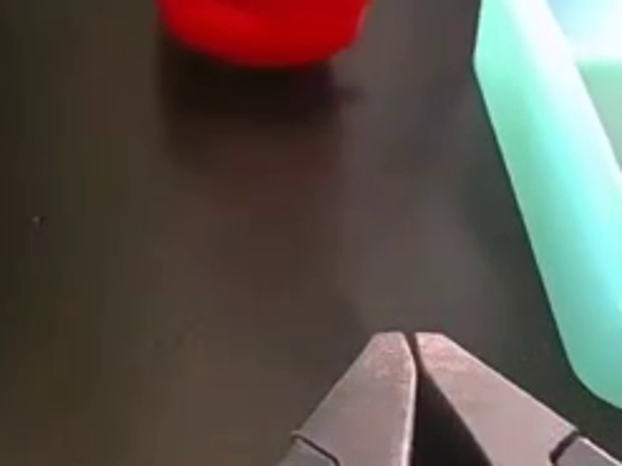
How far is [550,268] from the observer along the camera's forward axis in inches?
9.81

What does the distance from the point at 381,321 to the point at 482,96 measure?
0.391ft

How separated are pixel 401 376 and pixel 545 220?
176 millimetres

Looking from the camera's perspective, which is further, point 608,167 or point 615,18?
point 615,18

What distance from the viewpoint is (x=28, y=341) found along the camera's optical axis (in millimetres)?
230

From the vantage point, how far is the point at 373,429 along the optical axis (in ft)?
0.248

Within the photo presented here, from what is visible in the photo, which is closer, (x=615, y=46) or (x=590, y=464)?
(x=590, y=464)

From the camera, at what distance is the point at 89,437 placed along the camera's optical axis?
21.3 cm

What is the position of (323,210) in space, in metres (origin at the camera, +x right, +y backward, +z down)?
(0.004, -0.273, -0.008)

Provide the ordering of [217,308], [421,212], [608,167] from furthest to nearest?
[421,212]
[217,308]
[608,167]

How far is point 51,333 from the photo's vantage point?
0.232 m

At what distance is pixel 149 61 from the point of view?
12.42 inches

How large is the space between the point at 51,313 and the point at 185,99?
0.335ft

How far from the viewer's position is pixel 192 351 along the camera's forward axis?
9.14 inches

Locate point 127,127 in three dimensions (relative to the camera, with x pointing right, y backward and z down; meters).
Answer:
(-0.064, -0.290, -0.037)

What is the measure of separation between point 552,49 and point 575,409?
105 mm

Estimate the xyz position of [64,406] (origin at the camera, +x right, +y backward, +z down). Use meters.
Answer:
(-0.065, -0.218, 0.046)

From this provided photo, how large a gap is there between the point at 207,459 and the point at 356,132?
0.448 ft

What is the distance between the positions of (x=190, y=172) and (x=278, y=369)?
82 mm

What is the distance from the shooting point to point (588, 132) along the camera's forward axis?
21.7 cm

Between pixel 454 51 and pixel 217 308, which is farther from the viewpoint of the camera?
pixel 454 51

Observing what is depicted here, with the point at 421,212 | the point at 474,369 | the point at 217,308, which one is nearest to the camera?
the point at 474,369

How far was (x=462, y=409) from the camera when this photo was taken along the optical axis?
0.080 metres
